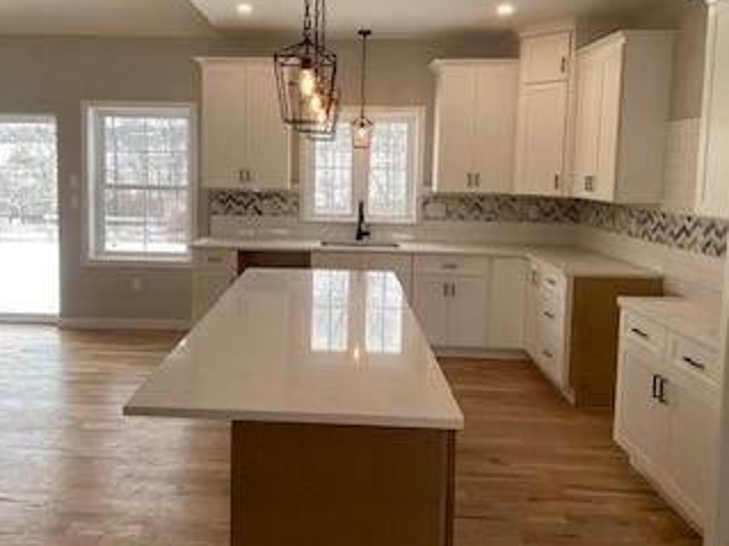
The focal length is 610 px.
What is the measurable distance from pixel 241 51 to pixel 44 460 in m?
3.69

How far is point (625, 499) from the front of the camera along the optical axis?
10.2ft

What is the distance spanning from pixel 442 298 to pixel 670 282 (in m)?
1.61

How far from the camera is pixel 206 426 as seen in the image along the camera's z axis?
3695 millimetres

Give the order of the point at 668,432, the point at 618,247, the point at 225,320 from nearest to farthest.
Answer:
the point at 225,320 < the point at 668,432 < the point at 618,247

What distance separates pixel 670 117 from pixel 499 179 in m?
1.40

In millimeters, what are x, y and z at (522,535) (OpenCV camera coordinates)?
(642, 1077, 2768)

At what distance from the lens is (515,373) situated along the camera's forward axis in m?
4.81

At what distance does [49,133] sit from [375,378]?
16.5ft

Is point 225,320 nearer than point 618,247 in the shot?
Yes

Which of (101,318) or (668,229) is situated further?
(101,318)

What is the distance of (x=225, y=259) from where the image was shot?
16.3 feet

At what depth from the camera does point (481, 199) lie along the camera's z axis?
543 cm

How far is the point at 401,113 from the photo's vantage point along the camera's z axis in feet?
17.5

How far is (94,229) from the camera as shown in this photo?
18.3 ft

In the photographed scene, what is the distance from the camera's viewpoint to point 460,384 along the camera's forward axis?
4516 mm

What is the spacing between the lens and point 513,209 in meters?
5.43

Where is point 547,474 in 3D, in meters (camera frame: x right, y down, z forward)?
(0.90, 0.98, 3.30)

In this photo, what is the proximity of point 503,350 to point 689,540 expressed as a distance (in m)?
2.34

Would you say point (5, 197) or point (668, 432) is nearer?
point (668, 432)

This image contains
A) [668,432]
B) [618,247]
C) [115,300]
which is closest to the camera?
[668,432]

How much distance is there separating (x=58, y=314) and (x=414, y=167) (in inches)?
143

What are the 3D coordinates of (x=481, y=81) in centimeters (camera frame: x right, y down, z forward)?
(92, -158, 490)
